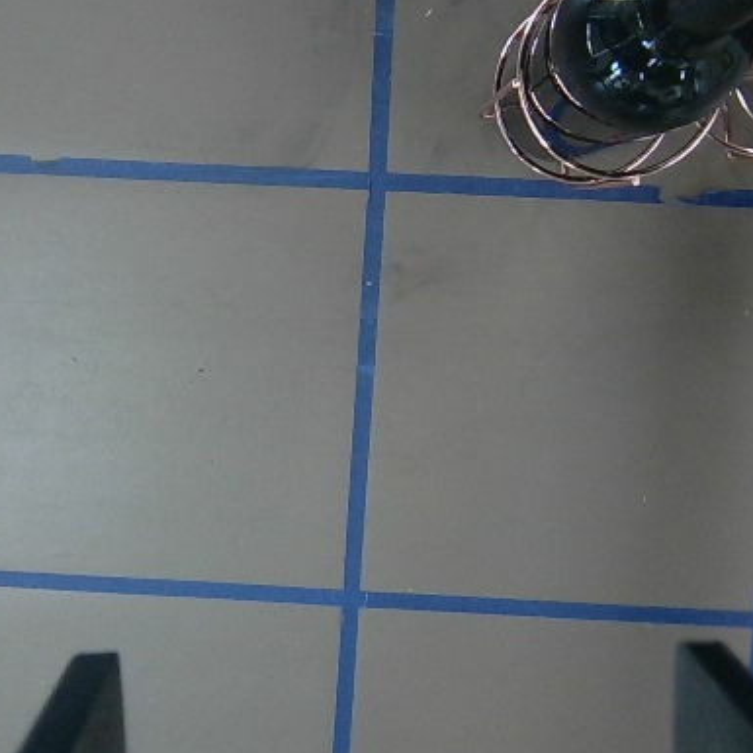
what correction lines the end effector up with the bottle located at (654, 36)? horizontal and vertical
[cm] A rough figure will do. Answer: About 10 cm right and 15 cm up.
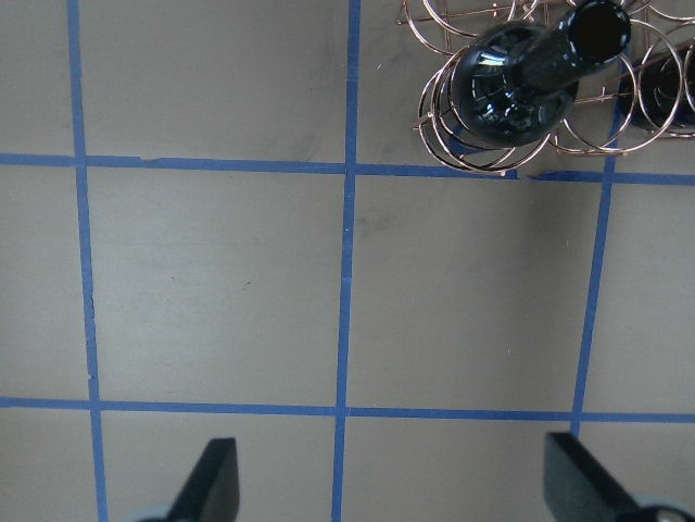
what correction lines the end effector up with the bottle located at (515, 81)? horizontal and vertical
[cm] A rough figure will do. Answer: About 8 cm right and 14 cm up.
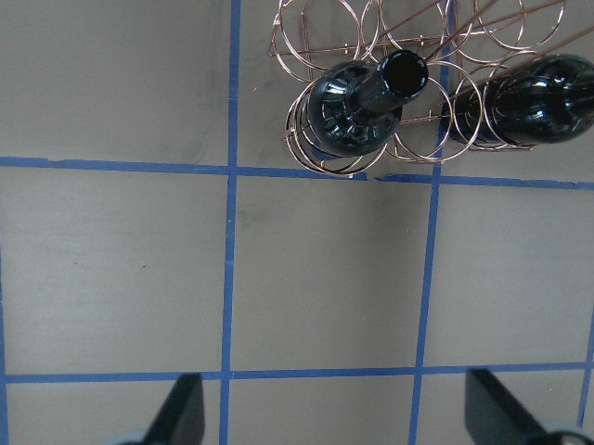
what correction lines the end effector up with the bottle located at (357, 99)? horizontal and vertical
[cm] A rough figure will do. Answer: About 3 cm right and 13 cm up.
